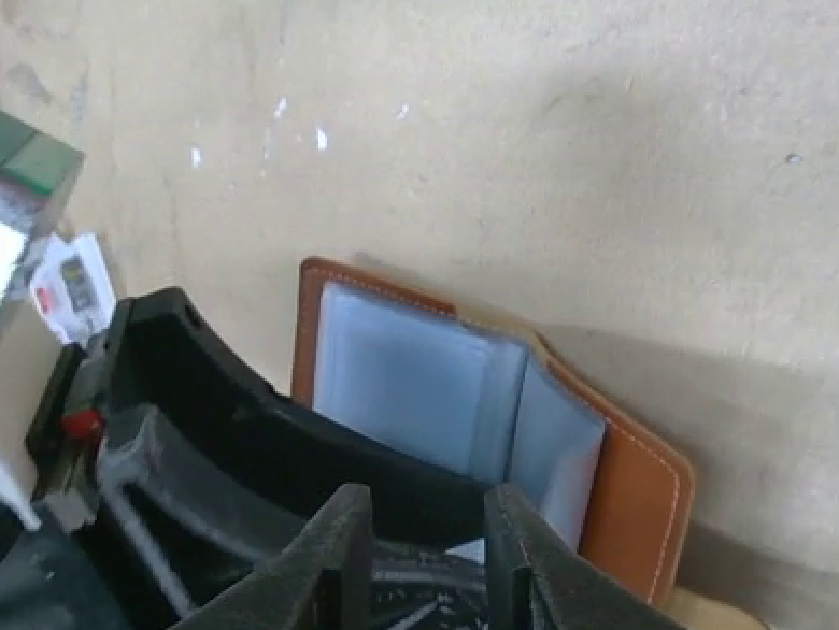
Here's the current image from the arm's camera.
Camera-to-wallet at <454, 383> range in cm? Tell me briefly.
Roughly 25.9 cm from the viewpoint.
Relative to the gripper, how far over to the left or right is the wallet at <454, 383> in cm? Answer in a sentence.
I'd say 0.8 cm right.
